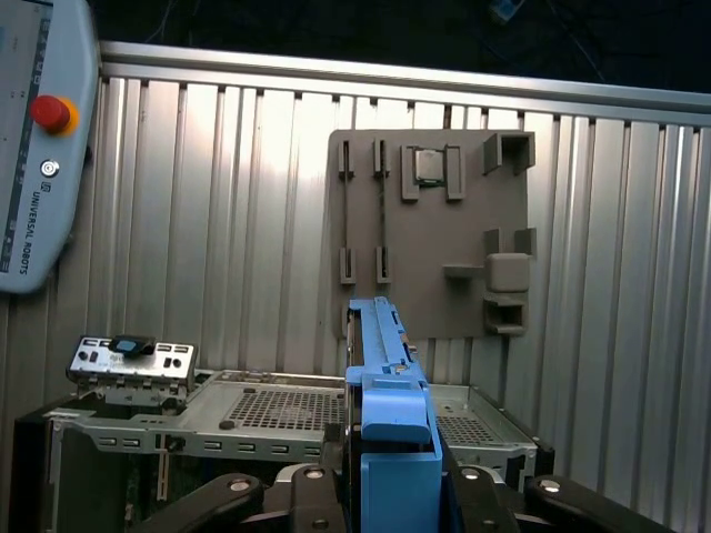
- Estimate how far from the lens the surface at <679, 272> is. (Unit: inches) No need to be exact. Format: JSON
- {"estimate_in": 19}
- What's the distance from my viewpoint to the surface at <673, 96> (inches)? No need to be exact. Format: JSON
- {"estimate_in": 19}
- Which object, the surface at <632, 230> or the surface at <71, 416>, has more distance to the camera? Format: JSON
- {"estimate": "surface at <632, 230>"}
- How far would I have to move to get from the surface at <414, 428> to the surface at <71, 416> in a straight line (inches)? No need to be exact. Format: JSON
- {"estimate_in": 11}
